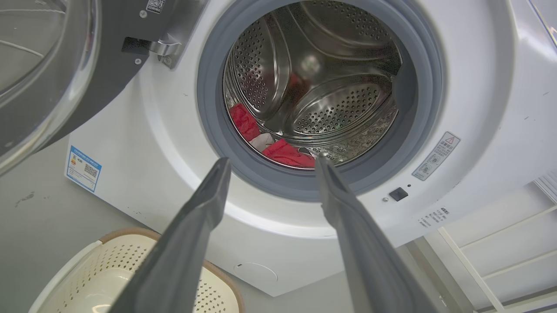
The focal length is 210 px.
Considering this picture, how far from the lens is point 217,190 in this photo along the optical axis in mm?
88

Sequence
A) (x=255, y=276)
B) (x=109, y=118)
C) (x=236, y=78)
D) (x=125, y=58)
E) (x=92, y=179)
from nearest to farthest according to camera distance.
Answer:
(x=125, y=58) → (x=109, y=118) → (x=92, y=179) → (x=255, y=276) → (x=236, y=78)

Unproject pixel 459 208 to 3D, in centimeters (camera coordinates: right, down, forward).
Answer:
(29.3, 9.4, 33.4)

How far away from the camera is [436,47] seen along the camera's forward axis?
0.803 feet

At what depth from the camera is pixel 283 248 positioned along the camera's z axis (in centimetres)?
45.6

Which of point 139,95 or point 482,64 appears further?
point 139,95

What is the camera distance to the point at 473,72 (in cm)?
24.9

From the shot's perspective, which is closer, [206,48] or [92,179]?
[206,48]

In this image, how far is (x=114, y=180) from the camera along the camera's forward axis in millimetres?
430

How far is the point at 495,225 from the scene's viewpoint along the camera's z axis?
1.567 meters

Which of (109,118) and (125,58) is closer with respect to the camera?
(125,58)

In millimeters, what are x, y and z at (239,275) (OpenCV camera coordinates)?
(-98, 328, 552)

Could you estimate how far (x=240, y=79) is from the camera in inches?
27.67

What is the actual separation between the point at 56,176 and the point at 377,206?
2.264ft

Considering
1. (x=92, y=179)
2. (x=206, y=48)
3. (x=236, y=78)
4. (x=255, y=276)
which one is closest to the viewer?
(x=206, y=48)

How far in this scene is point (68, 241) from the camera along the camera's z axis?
0.414 meters

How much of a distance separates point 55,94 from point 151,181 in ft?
0.984

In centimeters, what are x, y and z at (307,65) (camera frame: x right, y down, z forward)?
(9.1, -25.2, 64.1)

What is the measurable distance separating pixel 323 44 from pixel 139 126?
0.510 m

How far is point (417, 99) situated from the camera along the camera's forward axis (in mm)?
281

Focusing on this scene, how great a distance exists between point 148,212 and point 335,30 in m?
0.652

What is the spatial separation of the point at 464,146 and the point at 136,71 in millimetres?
449

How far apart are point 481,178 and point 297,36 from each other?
1.723ft
